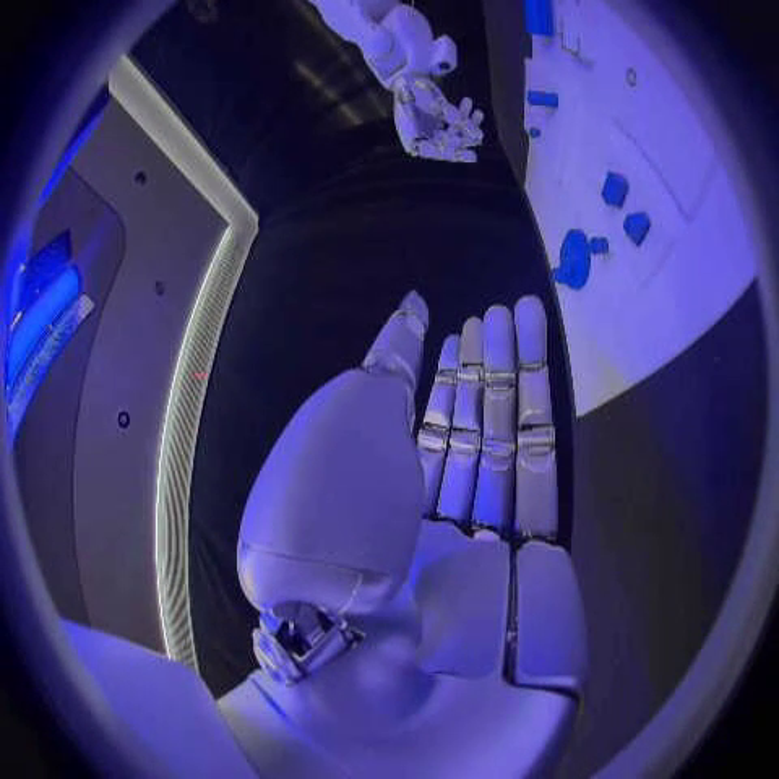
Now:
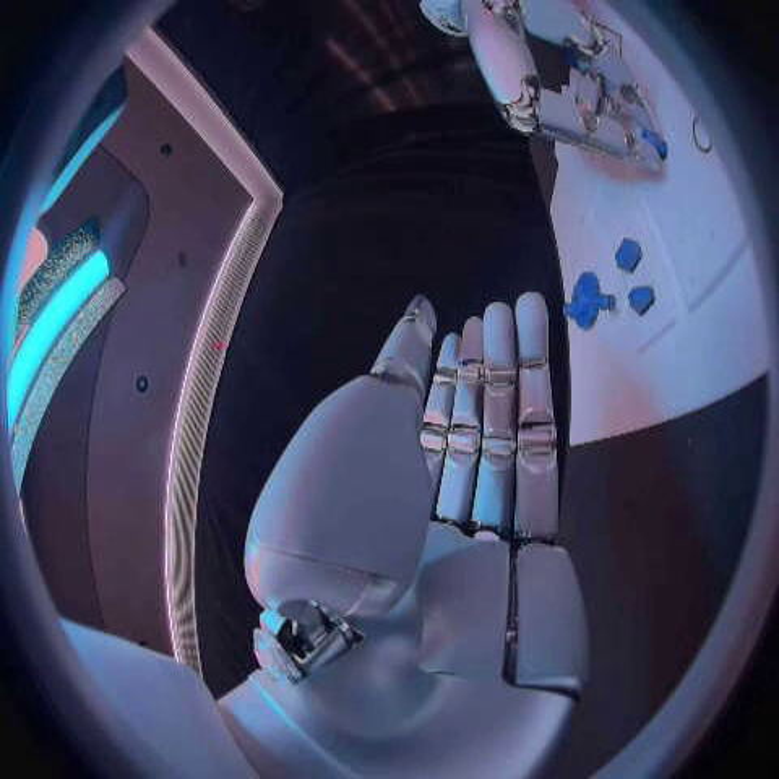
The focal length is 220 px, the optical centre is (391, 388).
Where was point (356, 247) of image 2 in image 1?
[332, 261]
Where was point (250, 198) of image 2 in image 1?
[225, 224]
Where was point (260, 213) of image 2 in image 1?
[236, 239]
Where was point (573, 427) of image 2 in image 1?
[577, 398]
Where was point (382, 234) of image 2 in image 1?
[358, 245]
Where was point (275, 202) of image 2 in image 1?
[250, 226]
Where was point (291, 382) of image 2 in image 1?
[274, 405]
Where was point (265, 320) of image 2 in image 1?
[245, 345]
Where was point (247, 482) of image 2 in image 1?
[236, 515]
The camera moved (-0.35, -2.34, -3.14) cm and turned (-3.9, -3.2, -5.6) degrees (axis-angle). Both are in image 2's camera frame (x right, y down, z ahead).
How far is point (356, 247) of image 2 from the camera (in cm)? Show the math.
In image 1: (332, 261)
Lens distortion: too large to triangulate
Estimated depth: about 85.8 cm
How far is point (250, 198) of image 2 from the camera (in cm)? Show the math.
In image 1: (225, 224)
Lens distortion: too large to triangulate
Estimated depth: about 110.4 cm
